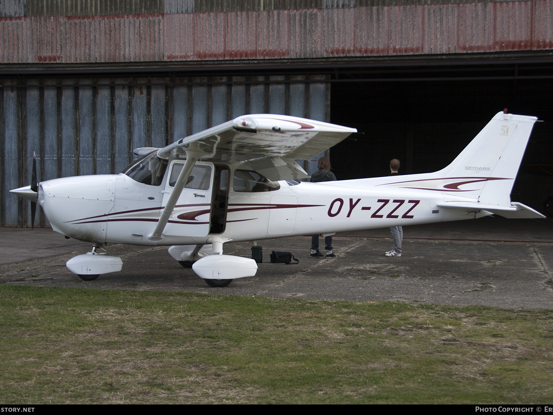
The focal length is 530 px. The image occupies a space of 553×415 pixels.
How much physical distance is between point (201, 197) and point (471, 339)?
4.25 metres

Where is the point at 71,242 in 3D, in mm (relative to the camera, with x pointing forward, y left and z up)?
(12584, 4860, -820)

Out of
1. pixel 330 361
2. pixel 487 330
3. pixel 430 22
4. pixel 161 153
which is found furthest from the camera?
pixel 430 22

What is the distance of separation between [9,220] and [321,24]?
34.9ft

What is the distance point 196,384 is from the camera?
383cm

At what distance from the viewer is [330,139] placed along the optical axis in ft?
20.0

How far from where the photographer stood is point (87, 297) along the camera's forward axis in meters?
6.52

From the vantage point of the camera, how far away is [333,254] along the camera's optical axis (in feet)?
34.3

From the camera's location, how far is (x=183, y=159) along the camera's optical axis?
760 centimetres

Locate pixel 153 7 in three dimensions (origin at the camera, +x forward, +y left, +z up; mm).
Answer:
(14678, 3402, 5556)

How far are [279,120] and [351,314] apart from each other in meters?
2.25

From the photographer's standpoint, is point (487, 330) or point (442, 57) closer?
point (487, 330)

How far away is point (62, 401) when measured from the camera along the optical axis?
349 centimetres

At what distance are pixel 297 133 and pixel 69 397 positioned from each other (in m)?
3.48

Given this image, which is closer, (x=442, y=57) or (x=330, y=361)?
(x=330, y=361)

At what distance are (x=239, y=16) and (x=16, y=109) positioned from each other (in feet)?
23.7

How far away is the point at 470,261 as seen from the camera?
9938 millimetres

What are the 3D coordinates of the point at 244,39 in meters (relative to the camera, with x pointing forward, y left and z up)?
(14.39, 0.88, 4.58)

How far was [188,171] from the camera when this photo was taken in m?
7.02

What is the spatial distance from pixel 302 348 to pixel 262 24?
37.6 ft

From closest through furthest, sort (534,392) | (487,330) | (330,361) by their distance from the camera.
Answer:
(534,392)
(330,361)
(487,330)

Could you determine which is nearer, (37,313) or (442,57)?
(37,313)

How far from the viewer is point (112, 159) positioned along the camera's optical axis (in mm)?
15333
